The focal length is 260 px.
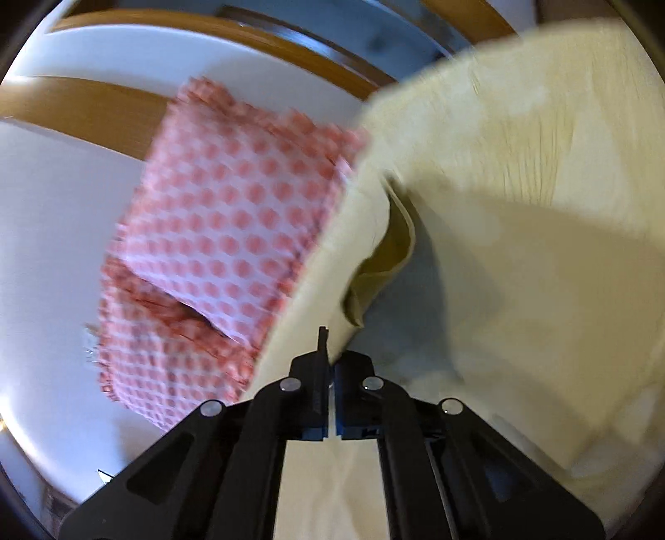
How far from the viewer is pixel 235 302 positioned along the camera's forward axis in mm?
401

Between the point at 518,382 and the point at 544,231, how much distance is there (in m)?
0.064

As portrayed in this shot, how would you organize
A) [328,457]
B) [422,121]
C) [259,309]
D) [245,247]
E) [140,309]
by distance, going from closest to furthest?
[328,457] < [422,121] < [245,247] < [259,309] < [140,309]

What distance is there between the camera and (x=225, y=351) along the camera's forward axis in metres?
0.489

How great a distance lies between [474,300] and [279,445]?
0.101 m

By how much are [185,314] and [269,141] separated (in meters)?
0.429

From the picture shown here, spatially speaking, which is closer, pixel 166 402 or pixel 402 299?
pixel 402 299

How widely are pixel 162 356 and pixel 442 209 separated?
0.593 m

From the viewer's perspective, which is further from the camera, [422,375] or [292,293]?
[292,293]

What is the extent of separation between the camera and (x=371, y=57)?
61.88 inches

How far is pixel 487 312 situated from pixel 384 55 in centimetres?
245.9

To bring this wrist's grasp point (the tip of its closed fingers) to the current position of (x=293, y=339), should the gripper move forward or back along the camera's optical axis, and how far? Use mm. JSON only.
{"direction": "forward", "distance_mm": 170}

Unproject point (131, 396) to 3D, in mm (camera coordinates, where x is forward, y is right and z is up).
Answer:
(484, -560, -350)

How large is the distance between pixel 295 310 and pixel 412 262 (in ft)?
0.682

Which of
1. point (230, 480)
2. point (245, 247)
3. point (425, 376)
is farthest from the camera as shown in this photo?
point (245, 247)

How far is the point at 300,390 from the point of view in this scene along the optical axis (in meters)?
0.078

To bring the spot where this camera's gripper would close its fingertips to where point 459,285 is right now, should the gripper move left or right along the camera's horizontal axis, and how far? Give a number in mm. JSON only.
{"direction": "right", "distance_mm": 63}

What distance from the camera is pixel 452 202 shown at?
0.464 feet

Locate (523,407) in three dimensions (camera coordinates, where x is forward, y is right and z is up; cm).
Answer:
(6.6, 7.2, -5.1)

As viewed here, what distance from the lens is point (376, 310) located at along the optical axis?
16.4 cm

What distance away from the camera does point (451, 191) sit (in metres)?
0.145

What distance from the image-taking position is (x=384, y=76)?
1.553 metres

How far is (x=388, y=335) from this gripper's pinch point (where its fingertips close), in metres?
0.038

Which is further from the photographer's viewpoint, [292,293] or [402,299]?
[292,293]

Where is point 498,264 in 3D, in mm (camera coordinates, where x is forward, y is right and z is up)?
(100, 77, 3)

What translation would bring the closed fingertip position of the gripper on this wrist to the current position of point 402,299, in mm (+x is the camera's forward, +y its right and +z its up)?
(23, 42, 19)

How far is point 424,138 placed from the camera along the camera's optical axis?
0.629ft
